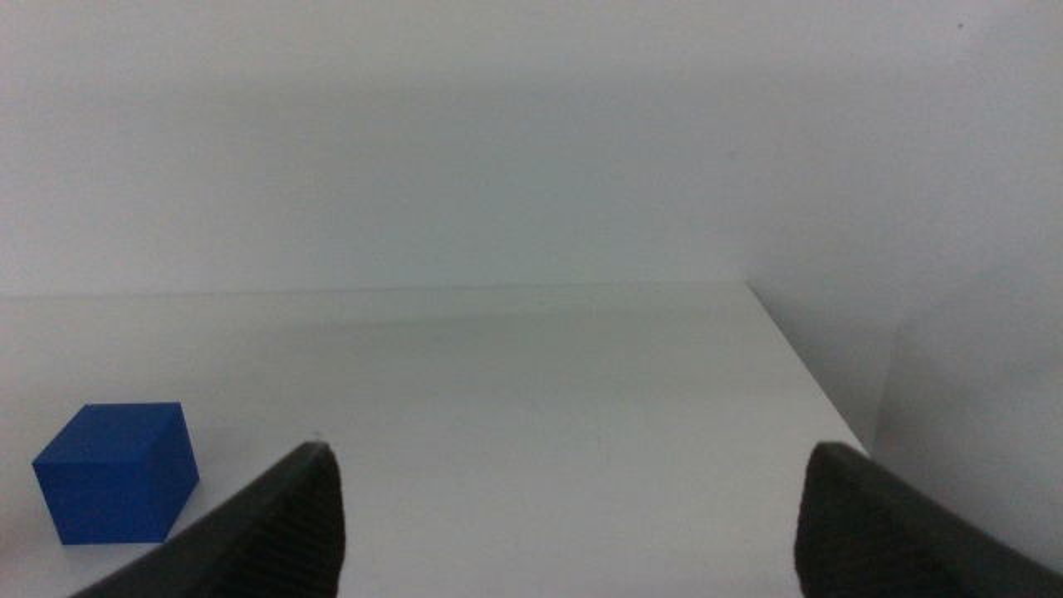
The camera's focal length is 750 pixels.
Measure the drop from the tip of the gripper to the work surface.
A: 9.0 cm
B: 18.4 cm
B
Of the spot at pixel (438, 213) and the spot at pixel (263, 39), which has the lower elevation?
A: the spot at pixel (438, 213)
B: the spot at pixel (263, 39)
A
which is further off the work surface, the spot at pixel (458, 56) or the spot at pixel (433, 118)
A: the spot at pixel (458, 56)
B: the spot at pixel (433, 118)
A
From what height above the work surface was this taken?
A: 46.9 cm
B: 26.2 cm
B
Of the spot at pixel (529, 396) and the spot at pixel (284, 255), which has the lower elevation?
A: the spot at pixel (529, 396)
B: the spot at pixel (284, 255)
A
